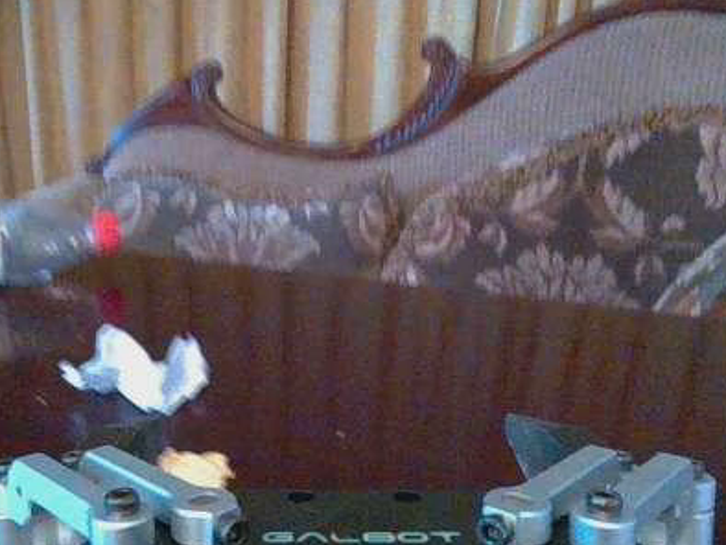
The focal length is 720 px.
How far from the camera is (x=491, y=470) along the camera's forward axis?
35.8 centimetres

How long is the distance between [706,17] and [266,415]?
4.983ft

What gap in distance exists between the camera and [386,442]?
37.4 cm

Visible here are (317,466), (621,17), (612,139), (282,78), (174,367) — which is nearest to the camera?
(317,466)

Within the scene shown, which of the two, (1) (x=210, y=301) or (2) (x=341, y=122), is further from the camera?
(2) (x=341, y=122)

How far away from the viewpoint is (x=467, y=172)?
5.369 ft

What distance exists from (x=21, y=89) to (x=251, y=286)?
2.250 m

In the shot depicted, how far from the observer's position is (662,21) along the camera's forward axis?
1.560 metres

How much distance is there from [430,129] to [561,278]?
1.660 feet

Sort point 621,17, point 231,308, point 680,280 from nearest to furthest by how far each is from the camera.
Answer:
1. point 231,308
2. point 680,280
3. point 621,17

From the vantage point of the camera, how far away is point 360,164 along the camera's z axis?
5.644 feet

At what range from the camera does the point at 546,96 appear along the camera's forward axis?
160.9 cm

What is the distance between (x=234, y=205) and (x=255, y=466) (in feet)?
4.256

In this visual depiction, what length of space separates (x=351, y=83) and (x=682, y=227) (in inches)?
46.62

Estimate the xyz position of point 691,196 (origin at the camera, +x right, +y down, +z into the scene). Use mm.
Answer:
(603, -141, 1376)

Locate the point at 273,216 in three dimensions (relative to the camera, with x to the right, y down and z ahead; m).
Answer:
(-0.199, -0.124, 1.584)

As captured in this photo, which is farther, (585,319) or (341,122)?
(341,122)

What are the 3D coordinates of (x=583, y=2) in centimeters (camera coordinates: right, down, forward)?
(61.7, -76.2, 207.0)

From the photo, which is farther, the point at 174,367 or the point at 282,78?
the point at 282,78

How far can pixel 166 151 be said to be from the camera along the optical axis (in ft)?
5.719

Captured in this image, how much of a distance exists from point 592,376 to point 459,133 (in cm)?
129.4

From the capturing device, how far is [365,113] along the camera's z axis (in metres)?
2.286

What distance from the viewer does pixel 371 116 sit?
7.488 feet
